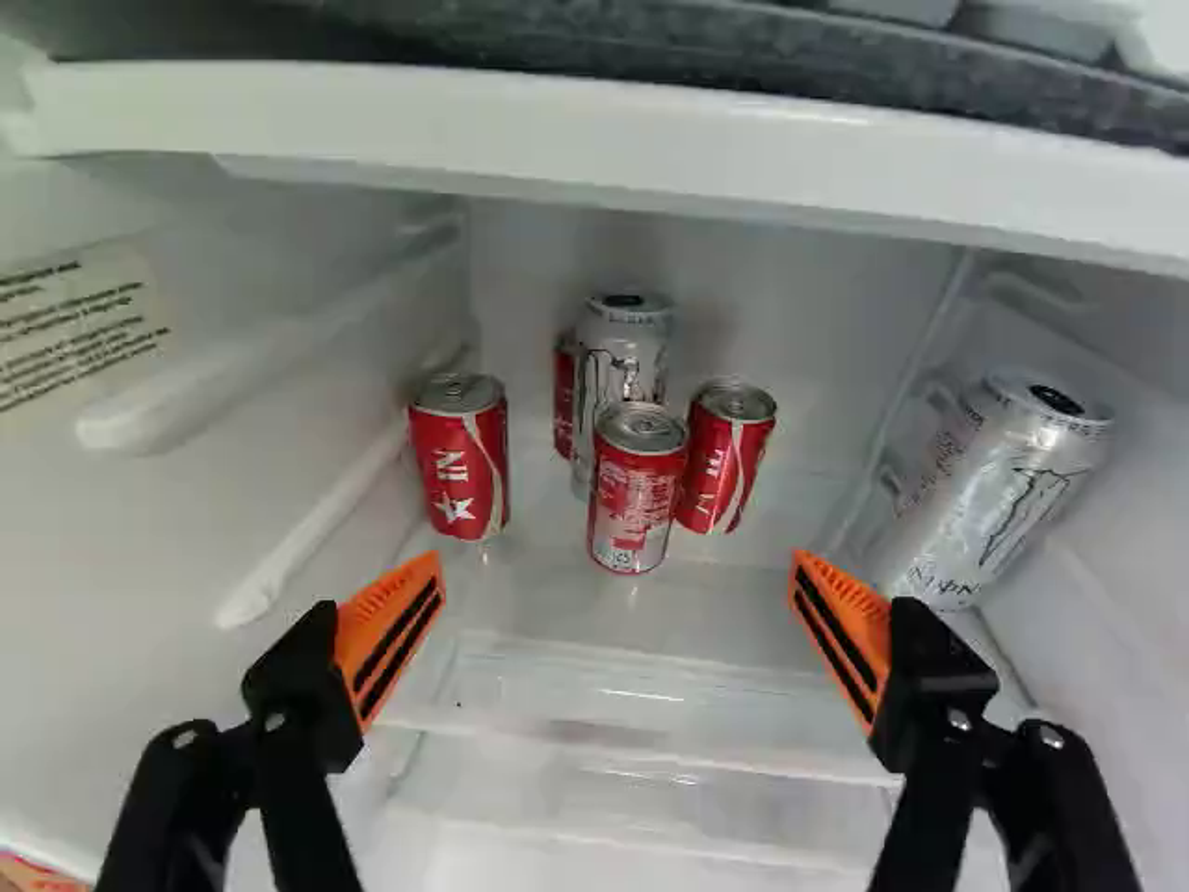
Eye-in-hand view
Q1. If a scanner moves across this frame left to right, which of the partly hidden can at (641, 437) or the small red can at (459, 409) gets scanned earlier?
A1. the small red can

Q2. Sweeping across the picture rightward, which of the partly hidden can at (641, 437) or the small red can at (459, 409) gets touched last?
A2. the partly hidden can

